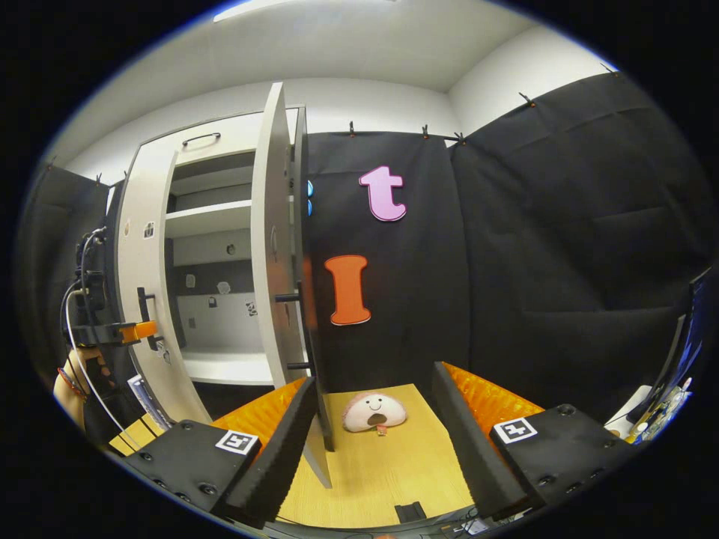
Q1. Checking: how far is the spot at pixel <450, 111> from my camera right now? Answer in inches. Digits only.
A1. 40.4

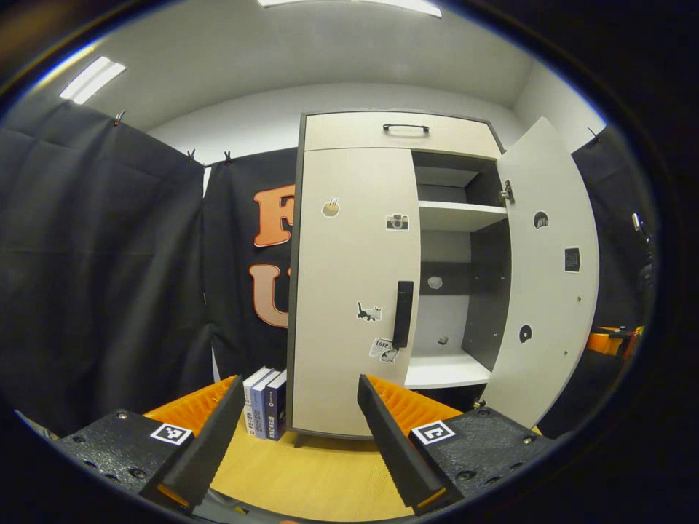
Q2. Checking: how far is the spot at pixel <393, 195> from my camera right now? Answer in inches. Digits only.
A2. 18.8

